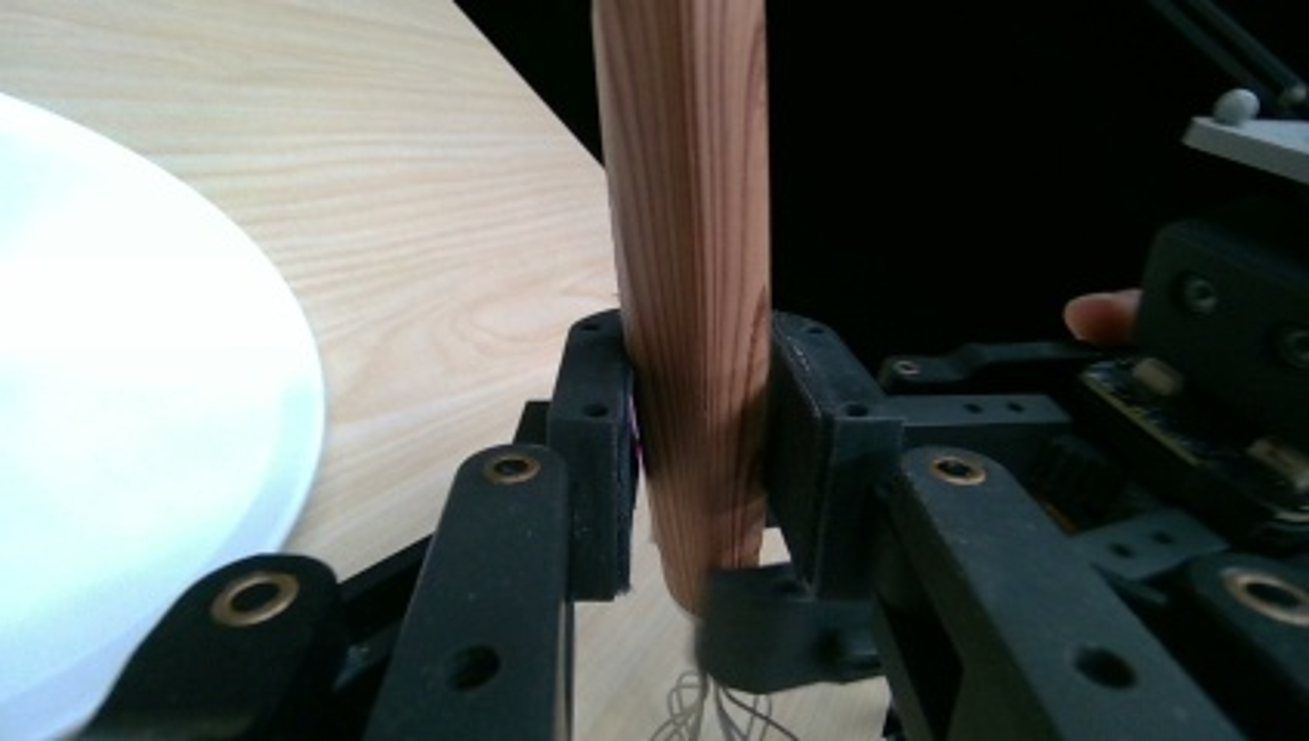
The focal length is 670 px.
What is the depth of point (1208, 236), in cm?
13.6
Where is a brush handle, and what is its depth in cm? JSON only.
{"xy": [680, 47], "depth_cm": 7.3}
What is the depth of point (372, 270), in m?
0.283
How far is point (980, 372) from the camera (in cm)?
16.0
